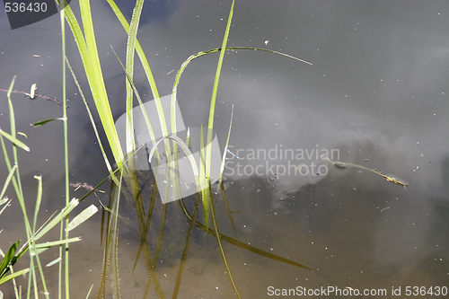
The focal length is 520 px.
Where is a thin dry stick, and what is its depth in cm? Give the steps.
Pixel: (366, 169)
Endpoints: (321, 157), (408, 184)
Size in the image = √((408 − 321)² + (184 − 157)²) = 91 px
Real size ≈ 15.2 cm
Depth = focal length × real size ÷ size in the image = 520 × 15.2 ÷ 91 = 86.9 cm
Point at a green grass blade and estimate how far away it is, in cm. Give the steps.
Pixel: (92, 124)
Endpoints: (66, 57), (116, 183)
Size in the image = √((116 − 66)² + (183 − 57)²) = 136 px
Real size ≈ 21.6 cm
Depth = focal length × real size ÷ size in the image = 520 × 21.6 ÷ 136 = 82.6 cm
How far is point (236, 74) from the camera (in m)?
0.962
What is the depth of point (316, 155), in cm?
88.0
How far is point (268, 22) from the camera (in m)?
1.020
